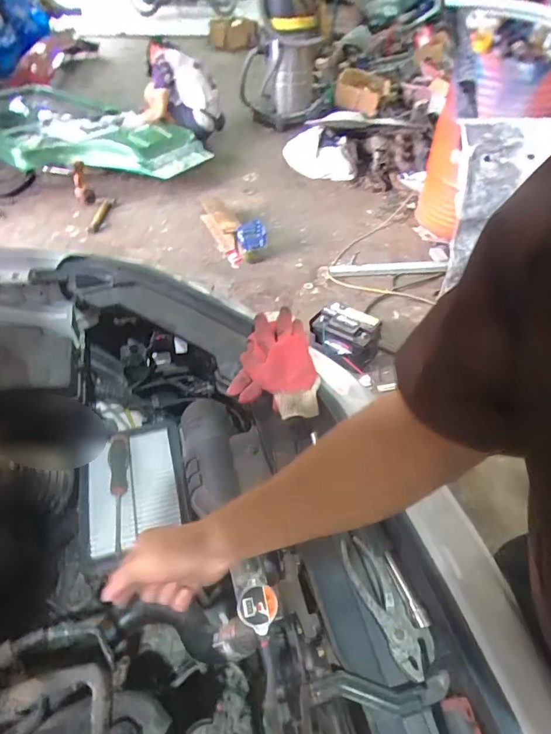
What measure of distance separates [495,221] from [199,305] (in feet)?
1.961

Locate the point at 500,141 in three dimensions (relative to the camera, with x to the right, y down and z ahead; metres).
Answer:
(0.922, -0.927, 1.828)

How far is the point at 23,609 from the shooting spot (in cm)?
68.3

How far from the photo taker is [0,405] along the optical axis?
709mm

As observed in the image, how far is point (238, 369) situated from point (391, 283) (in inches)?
69.71

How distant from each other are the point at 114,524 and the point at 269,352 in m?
0.357

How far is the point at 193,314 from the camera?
79.1 cm

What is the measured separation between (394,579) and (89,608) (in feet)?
1.454

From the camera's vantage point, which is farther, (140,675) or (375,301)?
(375,301)

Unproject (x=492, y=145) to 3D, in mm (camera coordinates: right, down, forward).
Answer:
(884, -903, 1814)

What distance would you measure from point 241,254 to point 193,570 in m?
2.189

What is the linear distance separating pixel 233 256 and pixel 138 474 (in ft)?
6.375

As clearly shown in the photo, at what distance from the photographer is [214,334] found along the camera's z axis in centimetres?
78.4

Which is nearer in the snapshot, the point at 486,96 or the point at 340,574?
the point at 340,574

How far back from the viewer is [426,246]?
8.407 ft

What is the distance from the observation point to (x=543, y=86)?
1.985 meters

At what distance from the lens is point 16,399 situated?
71.8 cm

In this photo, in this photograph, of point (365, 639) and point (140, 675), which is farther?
point (140, 675)

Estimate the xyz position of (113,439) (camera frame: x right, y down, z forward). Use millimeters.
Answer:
(-279, 126, 770)

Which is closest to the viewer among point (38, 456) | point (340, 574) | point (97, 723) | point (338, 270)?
point (97, 723)

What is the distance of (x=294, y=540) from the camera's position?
435 mm

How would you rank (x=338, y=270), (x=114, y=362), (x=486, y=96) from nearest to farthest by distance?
(x=114, y=362), (x=486, y=96), (x=338, y=270)

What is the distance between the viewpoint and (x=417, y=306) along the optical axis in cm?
218.9
